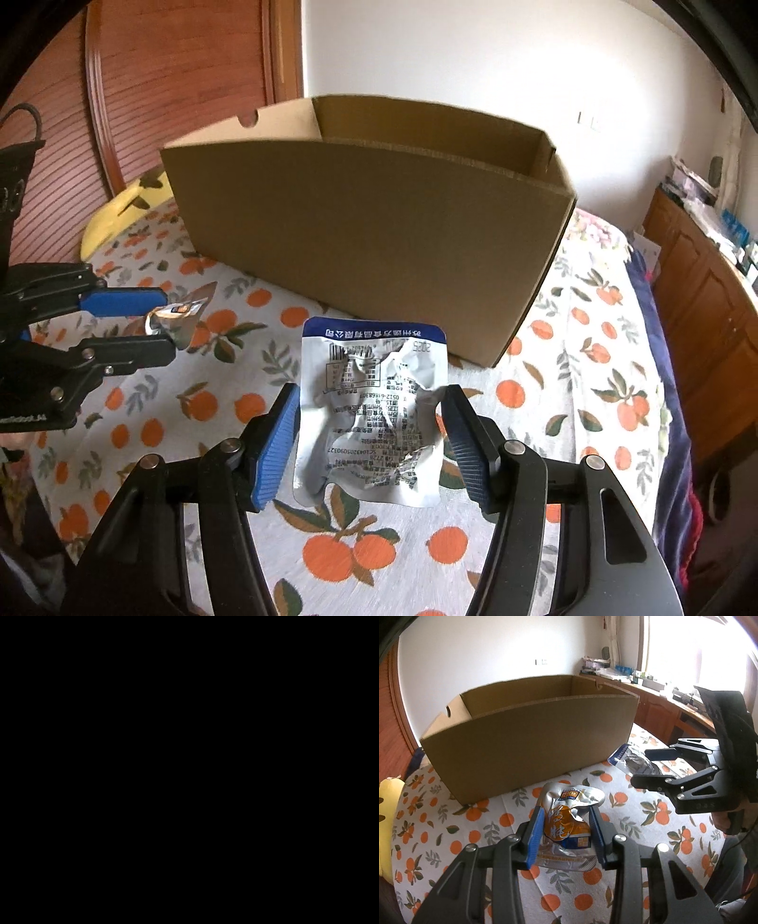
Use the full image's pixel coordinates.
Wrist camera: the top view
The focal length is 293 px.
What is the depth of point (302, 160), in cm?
12.9
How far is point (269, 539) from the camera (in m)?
0.106
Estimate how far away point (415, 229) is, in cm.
13.1
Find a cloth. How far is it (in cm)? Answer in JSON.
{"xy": [593, 408], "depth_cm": 15.1}
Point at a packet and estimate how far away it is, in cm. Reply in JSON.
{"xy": [376, 411], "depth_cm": 10.3}
